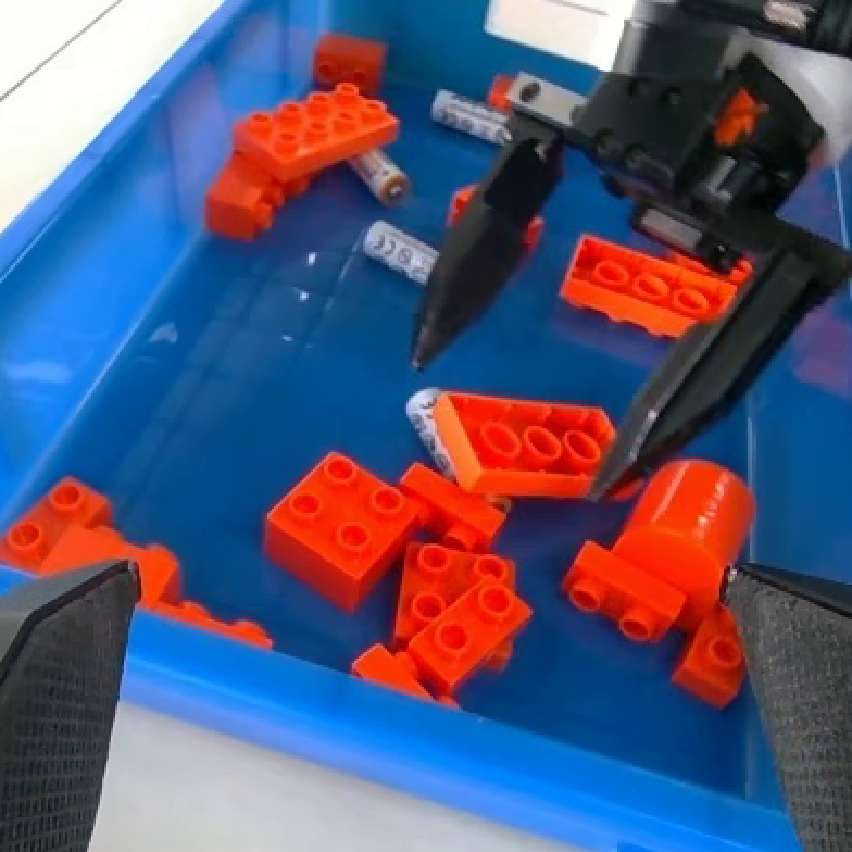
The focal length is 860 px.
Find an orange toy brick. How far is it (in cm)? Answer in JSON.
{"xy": [342, 527], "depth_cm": 22.2}
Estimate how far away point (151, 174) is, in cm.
27.0
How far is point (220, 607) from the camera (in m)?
0.226
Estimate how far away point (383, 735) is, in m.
0.158
